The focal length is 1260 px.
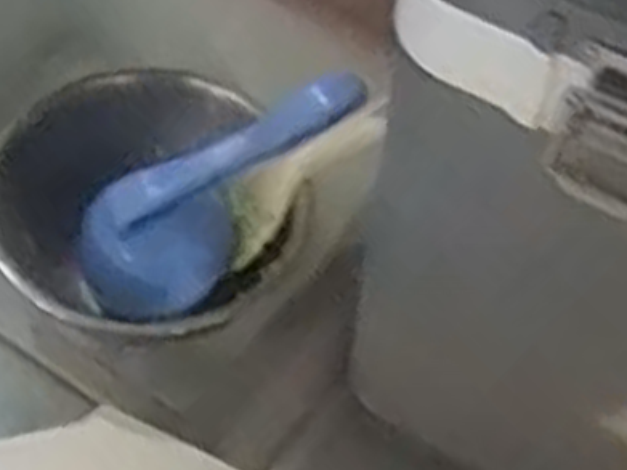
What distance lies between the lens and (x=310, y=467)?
0.739 meters

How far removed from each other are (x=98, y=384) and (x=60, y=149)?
7.63 inches

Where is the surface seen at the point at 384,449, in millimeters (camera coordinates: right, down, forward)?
(40, 121, 725)

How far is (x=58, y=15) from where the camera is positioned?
1.057 meters

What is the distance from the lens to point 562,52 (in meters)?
0.446

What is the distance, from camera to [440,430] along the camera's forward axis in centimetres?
70.3

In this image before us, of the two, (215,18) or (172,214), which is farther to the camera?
(215,18)

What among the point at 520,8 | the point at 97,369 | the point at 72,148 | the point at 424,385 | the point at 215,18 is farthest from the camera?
the point at 215,18

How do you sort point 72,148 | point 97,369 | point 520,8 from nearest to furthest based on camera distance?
point 520,8, point 97,369, point 72,148

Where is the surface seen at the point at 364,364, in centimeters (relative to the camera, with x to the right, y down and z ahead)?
(2.8, 7.1, 70.1)

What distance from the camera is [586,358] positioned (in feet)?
2.104

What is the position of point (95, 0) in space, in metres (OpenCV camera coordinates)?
(-0.186, -0.200, 1.063)

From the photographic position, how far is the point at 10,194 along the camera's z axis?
2.891 feet

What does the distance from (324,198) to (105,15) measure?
0.409m

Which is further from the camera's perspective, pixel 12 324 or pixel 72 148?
pixel 72 148

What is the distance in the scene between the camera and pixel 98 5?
1065 mm

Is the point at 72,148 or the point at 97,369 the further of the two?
the point at 72,148

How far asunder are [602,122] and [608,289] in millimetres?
182

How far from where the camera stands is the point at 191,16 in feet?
3.572

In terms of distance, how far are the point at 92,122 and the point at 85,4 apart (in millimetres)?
218

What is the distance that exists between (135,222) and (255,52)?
40.0 centimetres

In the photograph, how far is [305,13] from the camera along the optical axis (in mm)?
1098

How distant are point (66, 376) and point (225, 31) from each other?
42.5 cm
